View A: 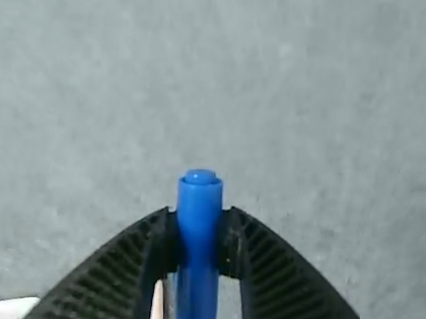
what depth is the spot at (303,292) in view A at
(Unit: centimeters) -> 9.8
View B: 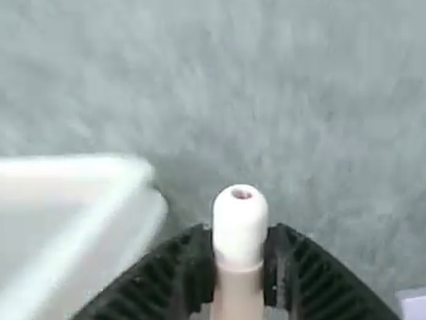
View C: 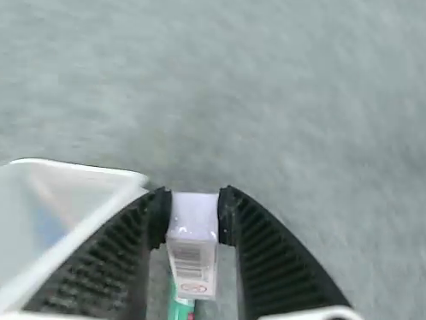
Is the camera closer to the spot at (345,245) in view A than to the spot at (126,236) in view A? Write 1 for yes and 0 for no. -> 0
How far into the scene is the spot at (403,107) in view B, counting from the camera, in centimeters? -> 20.0
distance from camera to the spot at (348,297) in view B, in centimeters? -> 10.7
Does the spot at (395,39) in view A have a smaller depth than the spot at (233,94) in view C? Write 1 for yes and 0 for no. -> 1
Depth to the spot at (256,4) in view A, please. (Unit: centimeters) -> 29.8
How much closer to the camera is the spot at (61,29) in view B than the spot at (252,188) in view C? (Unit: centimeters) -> 11.9
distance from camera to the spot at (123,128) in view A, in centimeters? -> 29.1
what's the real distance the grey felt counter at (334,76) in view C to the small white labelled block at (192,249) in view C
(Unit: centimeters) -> 24.0
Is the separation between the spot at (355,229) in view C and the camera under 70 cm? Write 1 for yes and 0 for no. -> 1
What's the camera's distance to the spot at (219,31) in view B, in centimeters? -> 20.3
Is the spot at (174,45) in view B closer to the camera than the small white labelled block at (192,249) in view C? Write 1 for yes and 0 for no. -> 0
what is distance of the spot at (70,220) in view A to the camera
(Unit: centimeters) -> 28.5
